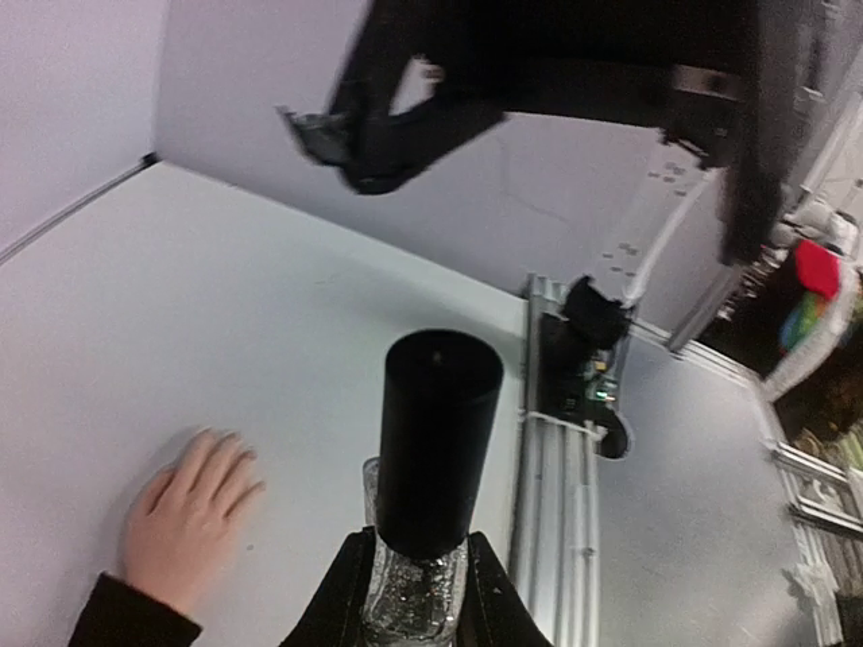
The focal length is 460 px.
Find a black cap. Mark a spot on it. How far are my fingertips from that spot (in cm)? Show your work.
Where the fingertips would meet: at (421, 547), depth ~ 9.4 cm
Black cap: at (445, 374), depth ~ 5.7 cm
Ahead = object depth - fingertip depth = 5.7 - 9.4 = -3.7 cm
Right of the fingertips ~ 0.3 cm
Down from the fingertips ~ -4.4 cm
Straight-line distance = sqrt(ahead**2 + right**2 + down**2) = sqrt((-3.7)**2 + 0.3**2 + (-4.4)**2) = 5.8 cm
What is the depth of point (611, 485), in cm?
48.6
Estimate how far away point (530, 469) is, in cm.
47.1
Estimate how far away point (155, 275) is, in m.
0.519
